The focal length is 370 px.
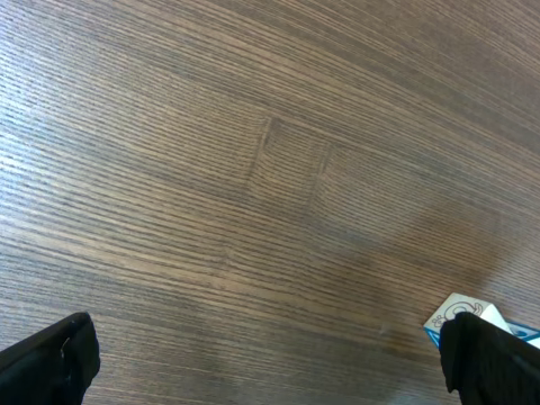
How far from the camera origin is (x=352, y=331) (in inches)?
8.12

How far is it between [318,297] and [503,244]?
0.458 ft

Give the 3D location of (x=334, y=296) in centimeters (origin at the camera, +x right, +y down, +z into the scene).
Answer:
(3.6, 5.3, 20.4)

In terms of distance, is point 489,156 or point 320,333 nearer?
point 320,333

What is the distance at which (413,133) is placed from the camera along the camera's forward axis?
0.734 ft

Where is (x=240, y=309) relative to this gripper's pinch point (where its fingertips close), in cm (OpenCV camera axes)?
(-1.6, 2.1, 9.3)

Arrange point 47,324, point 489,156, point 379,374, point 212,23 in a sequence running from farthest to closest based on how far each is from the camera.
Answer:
point 489,156 > point 379,374 > point 212,23 > point 47,324

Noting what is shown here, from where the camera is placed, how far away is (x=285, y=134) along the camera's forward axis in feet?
0.65

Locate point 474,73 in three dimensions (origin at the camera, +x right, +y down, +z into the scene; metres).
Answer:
(0.137, -0.086, 0.241)

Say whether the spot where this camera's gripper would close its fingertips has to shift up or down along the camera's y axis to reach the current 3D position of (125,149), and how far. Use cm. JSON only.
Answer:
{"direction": "up", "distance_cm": 5.9}

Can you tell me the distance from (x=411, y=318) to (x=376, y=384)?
0.142ft

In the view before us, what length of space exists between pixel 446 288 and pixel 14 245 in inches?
9.25

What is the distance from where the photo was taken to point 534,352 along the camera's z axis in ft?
0.22

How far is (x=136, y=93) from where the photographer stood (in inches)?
6.95

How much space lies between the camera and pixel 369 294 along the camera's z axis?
210 mm

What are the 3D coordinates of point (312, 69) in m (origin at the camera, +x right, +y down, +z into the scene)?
(0.024, -0.075, 0.205)

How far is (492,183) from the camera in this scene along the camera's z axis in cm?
24.2

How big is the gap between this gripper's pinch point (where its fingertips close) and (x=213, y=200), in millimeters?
101

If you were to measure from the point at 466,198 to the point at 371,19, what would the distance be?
12.8 centimetres

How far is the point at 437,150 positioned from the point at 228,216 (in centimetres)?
13.9

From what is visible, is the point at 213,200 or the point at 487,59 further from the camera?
the point at 487,59

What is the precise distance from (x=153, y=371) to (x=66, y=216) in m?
0.08

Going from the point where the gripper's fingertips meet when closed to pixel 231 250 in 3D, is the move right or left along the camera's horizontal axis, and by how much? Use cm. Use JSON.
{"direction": "left", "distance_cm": 2.0}

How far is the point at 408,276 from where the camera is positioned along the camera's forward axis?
21.9 centimetres

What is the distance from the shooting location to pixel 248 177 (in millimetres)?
191

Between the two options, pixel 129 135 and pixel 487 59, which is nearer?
pixel 129 135

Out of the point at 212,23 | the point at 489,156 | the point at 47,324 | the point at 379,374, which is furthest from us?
the point at 489,156
